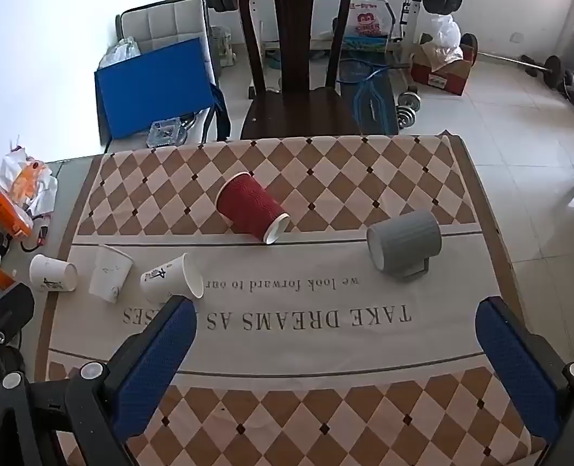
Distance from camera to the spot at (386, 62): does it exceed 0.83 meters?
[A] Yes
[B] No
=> A
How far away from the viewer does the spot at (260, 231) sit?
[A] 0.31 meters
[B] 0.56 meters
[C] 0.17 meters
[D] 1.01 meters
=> B
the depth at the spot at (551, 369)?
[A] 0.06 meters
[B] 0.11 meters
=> A
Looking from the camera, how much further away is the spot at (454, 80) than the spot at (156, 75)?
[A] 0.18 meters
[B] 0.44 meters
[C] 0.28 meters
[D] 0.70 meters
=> D
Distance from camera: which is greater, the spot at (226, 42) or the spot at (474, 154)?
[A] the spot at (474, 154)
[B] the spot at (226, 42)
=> B
